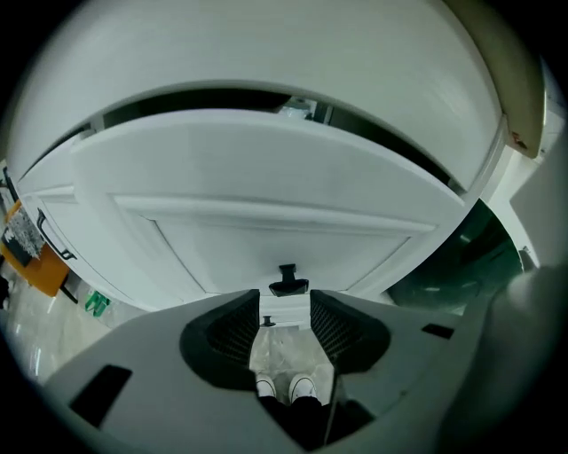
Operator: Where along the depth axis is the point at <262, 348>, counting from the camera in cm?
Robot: I'd estimate 44.6 centimeters.
